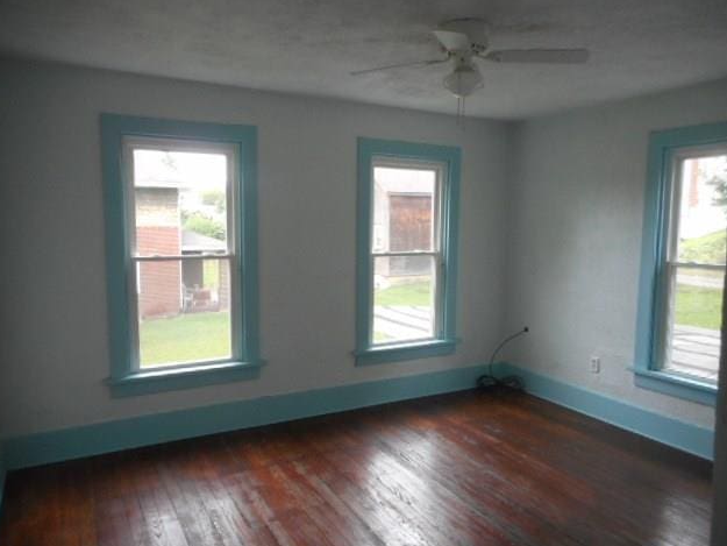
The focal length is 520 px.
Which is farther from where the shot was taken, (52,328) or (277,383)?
(277,383)

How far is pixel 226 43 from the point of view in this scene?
8.74 ft

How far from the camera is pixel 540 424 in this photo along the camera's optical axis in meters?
4.04

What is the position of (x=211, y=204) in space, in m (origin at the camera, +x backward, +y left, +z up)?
(-3.67, 1.07, 0.48)

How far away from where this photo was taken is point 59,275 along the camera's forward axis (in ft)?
10.5

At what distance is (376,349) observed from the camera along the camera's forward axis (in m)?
4.32

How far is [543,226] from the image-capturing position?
4640 millimetres

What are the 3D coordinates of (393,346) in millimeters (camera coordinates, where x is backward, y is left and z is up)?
(-4432, -256, -621)

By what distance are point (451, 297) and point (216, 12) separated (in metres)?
3.13

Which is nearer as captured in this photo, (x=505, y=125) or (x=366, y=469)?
(x=366, y=469)

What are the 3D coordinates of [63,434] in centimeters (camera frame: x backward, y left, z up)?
(-327, 188, -101)

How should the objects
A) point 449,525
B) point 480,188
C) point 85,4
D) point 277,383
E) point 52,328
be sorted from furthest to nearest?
point 480,188, point 277,383, point 52,328, point 449,525, point 85,4

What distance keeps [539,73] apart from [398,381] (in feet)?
8.56

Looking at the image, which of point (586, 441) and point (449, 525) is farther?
point (586, 441)

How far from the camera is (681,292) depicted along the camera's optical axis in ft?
12.0

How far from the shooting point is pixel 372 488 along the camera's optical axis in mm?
3017

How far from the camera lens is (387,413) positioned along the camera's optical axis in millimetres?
4203

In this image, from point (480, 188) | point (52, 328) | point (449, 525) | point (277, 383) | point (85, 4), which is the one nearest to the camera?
point (85, 4)

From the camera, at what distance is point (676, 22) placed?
91.1 inches

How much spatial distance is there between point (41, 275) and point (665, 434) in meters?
4.27

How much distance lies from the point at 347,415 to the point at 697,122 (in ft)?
10.6

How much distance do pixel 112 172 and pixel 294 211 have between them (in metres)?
1.24

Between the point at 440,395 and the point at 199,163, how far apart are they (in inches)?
110
